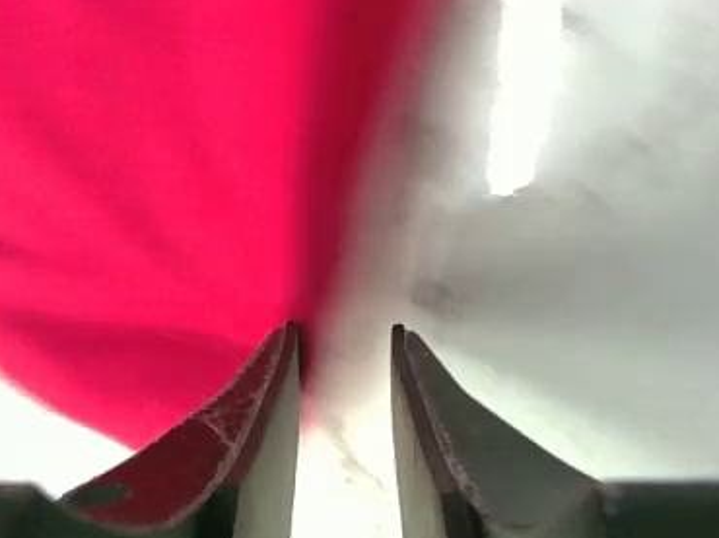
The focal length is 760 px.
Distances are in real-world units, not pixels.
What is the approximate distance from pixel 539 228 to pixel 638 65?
0.109ft

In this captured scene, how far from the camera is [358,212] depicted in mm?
158

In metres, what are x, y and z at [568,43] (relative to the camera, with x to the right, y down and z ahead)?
(0.034, -0.037, 0.123)

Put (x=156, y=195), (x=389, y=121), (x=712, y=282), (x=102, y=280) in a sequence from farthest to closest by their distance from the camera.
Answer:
(x=102, y=280) > (x=156, y=195) > (x=389, y=121) > (x=712, y=282)

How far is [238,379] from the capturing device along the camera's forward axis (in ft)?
0.383

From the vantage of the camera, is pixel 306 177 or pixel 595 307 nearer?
pixel 595 307

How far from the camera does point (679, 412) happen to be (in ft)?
0.447

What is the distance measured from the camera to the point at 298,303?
176 millimetres

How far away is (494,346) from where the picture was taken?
152 millimetres

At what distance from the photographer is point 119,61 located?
0.175 meters

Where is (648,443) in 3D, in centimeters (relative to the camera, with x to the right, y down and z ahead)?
(5.3, 3.2, 14.2)

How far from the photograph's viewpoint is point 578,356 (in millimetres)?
143

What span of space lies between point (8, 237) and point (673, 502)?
0.221m

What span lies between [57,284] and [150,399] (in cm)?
4.3

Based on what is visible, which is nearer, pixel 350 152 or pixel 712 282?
pixel 712 282

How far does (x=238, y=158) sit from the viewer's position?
167 mm

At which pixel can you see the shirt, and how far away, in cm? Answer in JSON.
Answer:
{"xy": [105, 47], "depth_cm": 17.6}

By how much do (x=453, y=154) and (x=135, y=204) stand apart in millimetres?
89
